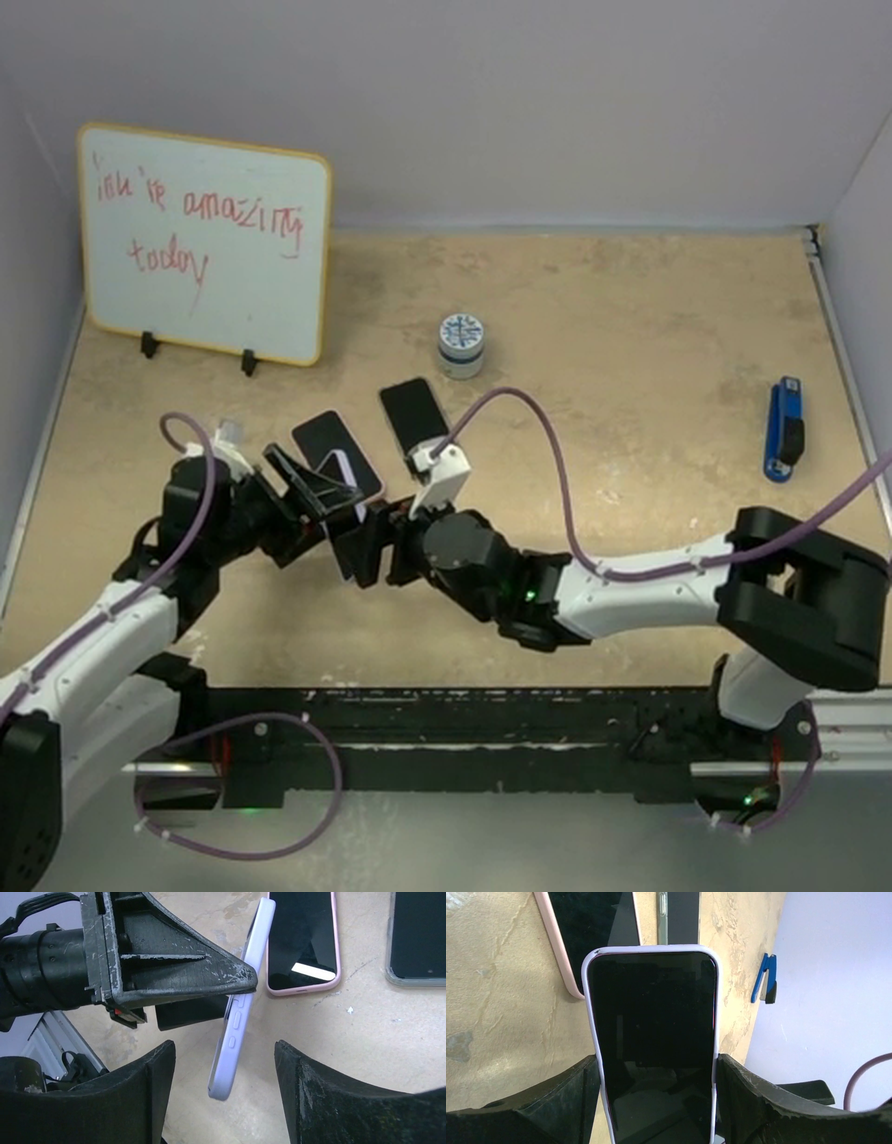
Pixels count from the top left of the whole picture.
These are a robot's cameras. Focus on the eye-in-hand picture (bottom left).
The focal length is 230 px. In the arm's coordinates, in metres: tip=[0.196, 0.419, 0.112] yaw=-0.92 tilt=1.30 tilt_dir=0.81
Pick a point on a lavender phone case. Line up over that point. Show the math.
Lavender phone case: at (239, 1018)
Spot straight below the gripper: (224, 1045)
Gap right in the picture ≈ 0.015 m
Gap up in the picture ≈ 0.013 m
Picture right, in the arm's axes = (cos(yaw), sin(yaw)) = (cos(-0.92), sin(-0.92)) = (0.606, -0.796)
Picture up, in the arm's axes = (-sin(yaw), cos(yaw)) = (0.796, 0.606)
Move = gap right * picture right + gap up * picture up = 0.015 * (0.606, -0.796) + 0.013 * (0.796, 0.606) = (0.019, -0.004) m
New position = tip + move = (0.196, 0.419) + (0.019, -0.004) = (0.215, 0.415) m
Length of the move = sqrt(0.019^2 + (-0.004)^2) = 0.019 m
Lined up before the move (within 0.02 m)? 0.019 < 0.02, so yes
